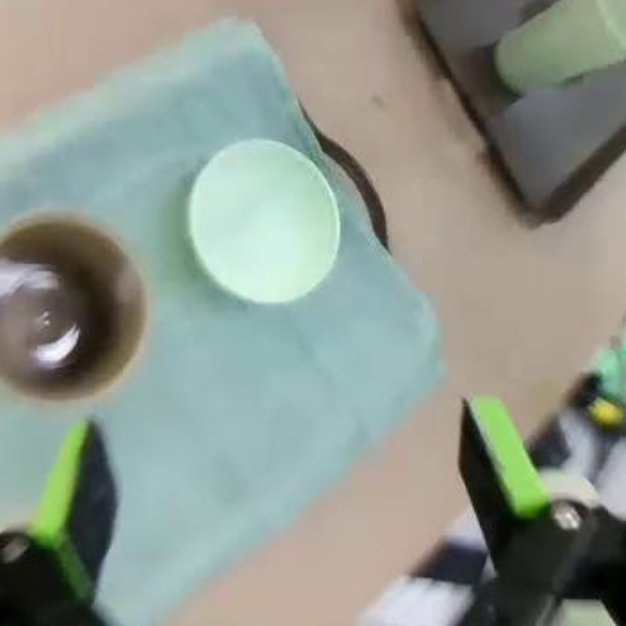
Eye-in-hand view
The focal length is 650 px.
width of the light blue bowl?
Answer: Approximately 0.111 m
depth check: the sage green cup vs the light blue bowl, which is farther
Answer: The sage green cup
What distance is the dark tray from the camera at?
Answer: Approximately 0.704 m
